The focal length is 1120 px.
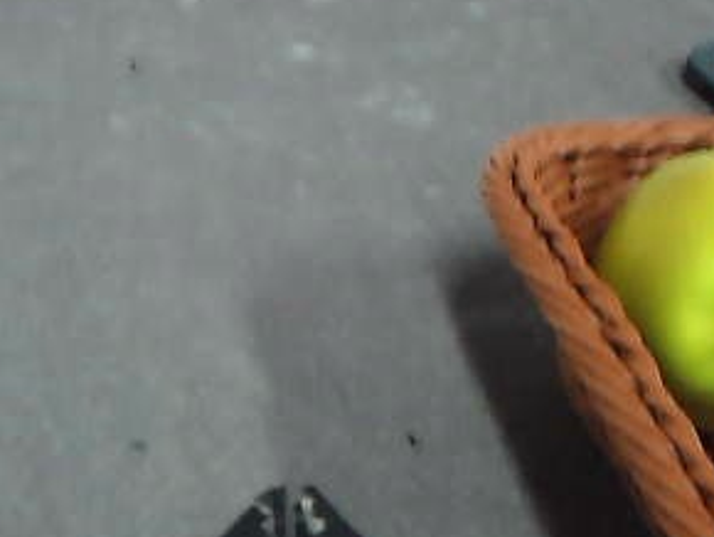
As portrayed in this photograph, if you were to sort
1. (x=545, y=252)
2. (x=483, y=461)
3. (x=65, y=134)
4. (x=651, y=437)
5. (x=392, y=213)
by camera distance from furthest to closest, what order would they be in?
(x=65, y=134), (x=392, y=213), (x=483, y=461), (x=545, y=252), (x=651, y=437)

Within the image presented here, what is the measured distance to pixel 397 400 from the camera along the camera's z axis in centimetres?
31.3

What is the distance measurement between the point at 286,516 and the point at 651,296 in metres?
0.152

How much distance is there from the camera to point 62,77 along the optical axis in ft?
1.565

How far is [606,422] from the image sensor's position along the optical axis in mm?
223

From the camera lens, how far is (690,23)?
0.564 metres

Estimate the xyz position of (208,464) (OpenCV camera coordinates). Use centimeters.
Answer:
(-3.9, 5.1, 28.8)

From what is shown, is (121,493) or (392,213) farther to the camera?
(392,213)

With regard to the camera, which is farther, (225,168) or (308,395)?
(225,168)

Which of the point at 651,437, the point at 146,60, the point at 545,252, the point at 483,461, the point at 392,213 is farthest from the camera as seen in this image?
the point at 146,60

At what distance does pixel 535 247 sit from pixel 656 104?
9.53 inches

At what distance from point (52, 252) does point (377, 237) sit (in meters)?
0.109

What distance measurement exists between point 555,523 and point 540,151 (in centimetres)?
9.9

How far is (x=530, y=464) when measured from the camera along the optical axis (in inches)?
11.61

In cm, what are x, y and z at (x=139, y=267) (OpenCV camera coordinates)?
(-7.1, 0.0, 36.1)

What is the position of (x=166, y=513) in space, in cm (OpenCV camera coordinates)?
(-4.7, 6.1, 27.3)

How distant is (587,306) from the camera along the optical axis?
0.246 m

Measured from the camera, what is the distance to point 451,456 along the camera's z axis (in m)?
0.296

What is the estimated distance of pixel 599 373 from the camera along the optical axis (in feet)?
0.754

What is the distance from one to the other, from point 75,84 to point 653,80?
252 millimetres

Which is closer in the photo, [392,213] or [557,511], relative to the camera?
[557,511]

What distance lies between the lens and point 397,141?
445mm

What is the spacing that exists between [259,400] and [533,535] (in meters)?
0.083
